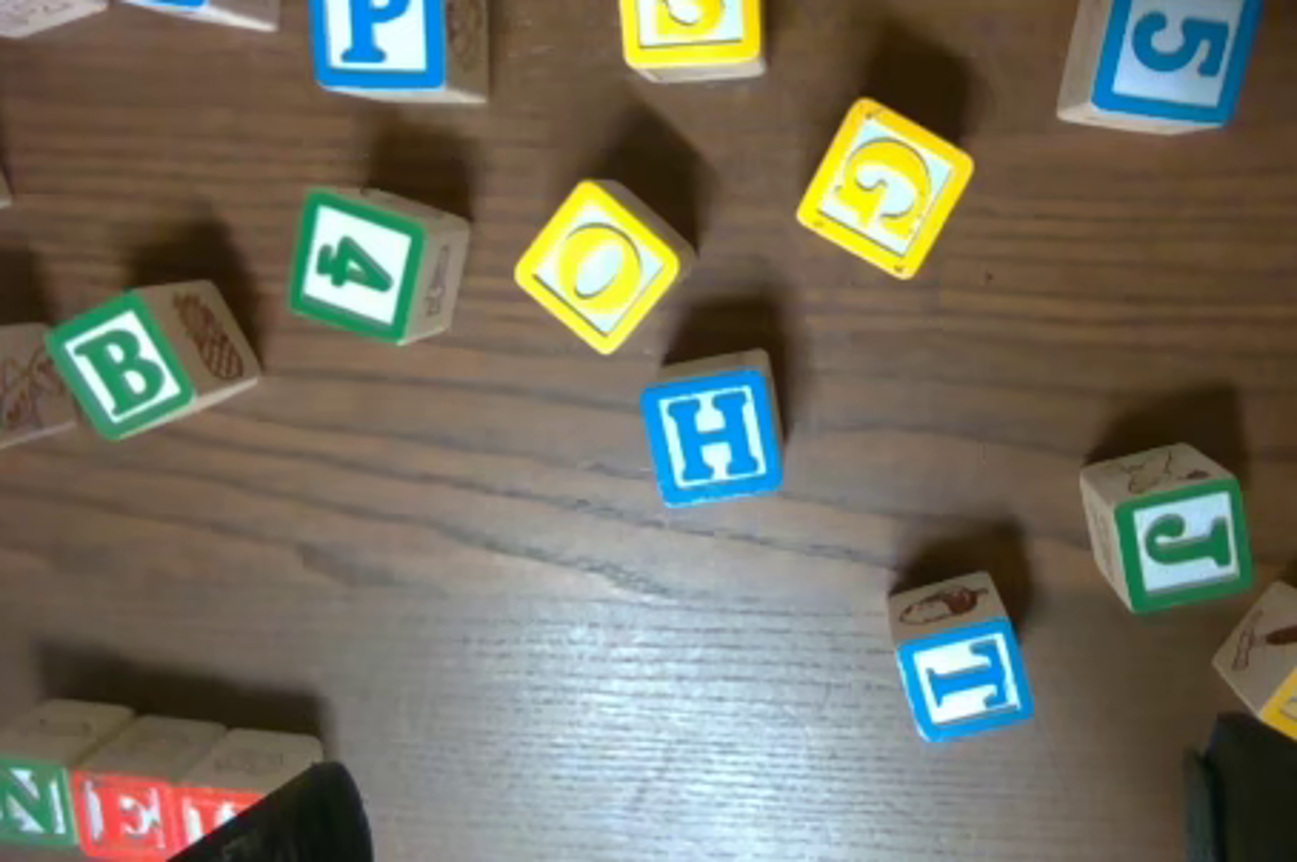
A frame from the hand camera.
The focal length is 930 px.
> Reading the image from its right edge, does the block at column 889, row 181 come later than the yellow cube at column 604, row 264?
no
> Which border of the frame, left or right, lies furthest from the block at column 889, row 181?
left
